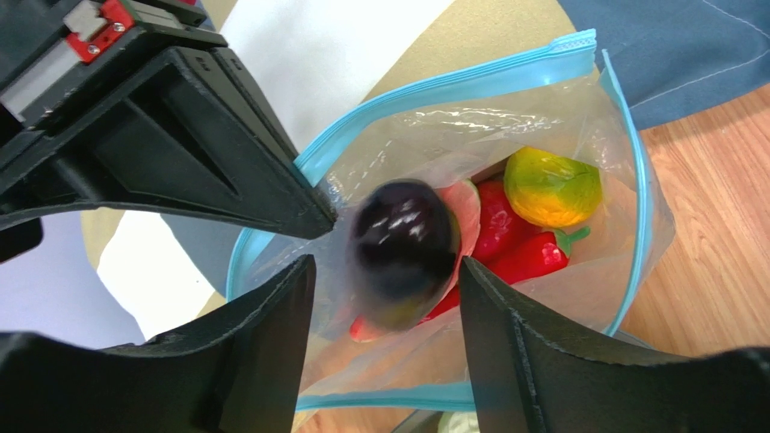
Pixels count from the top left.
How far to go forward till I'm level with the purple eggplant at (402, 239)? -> 17 millimetres.
